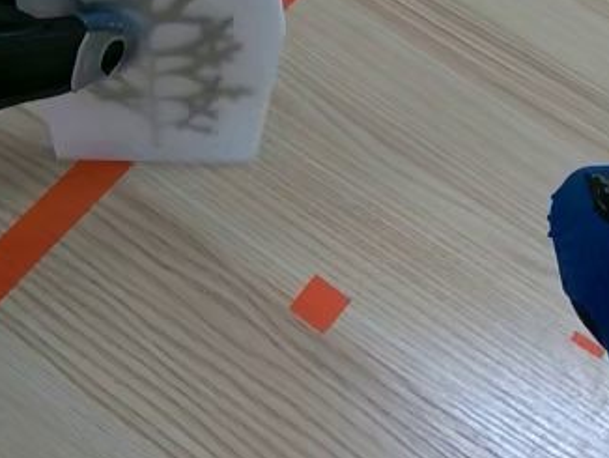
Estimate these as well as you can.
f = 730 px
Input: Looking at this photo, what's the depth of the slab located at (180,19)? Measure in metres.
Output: roughly 0.258 m
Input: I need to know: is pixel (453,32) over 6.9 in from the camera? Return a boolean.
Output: true
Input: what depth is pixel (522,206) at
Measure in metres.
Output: roughly 0.349 m
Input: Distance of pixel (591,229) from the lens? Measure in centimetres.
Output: roughly 10.1 cm
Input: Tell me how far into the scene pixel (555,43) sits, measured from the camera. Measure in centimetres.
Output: roughly 39.4 cm
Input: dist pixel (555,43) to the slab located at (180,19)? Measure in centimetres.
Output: roughly 23.0 cm
